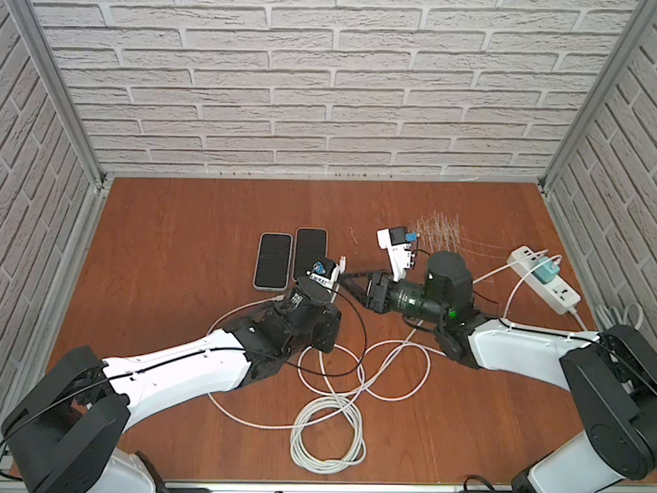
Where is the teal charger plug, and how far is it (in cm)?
(545, 273), 97.5 cm
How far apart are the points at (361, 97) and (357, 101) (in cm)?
1.3
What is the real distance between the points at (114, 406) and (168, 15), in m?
0.771
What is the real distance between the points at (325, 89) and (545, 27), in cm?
46.0
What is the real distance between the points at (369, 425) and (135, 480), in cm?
41.5
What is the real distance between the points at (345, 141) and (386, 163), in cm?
13.8
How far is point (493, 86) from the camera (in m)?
1.064
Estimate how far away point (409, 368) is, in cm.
91.6
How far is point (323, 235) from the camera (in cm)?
110.7
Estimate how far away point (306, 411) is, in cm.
85.2
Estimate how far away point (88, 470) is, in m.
0.442
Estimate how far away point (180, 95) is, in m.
1.083
